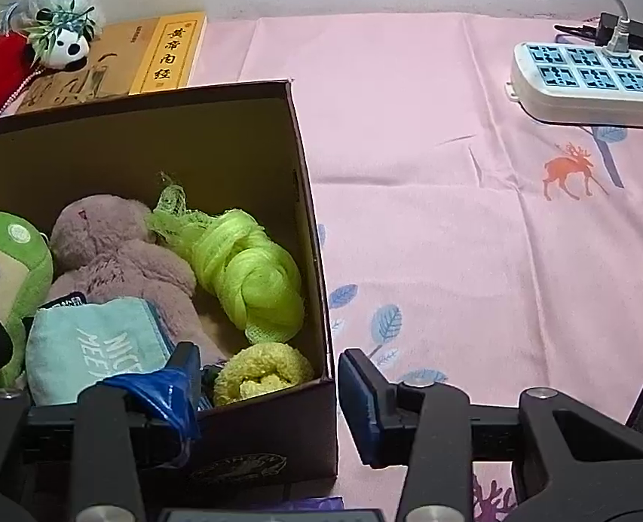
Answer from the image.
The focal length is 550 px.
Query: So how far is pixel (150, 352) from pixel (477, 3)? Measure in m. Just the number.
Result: 0.54
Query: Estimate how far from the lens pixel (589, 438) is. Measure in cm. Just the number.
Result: 8
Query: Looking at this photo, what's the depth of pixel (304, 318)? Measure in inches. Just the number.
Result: 13
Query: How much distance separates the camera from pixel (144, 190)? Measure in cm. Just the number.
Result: 37
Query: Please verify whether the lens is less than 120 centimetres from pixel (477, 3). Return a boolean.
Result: True
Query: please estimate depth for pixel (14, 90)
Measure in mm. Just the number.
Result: 518
